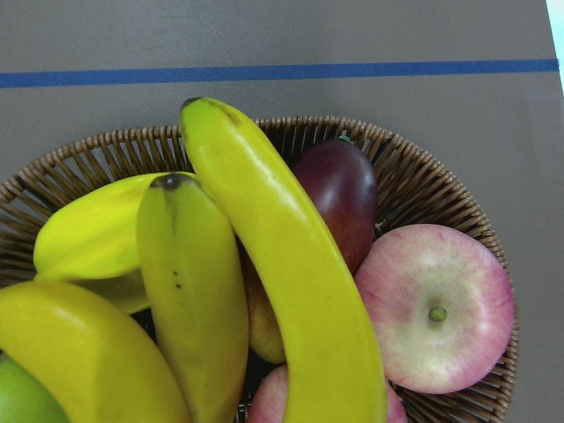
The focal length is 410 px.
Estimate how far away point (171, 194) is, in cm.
14.0
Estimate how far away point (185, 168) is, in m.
0.239
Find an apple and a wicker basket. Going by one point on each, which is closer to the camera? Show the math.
Apple: at (435, 290), depth: about 19.0 cm
Wicker basket: at (419, 191), depth: about 25.0 cm
Comparison: 19.0 < 25.0
Closer: apple
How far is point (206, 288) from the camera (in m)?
0.155
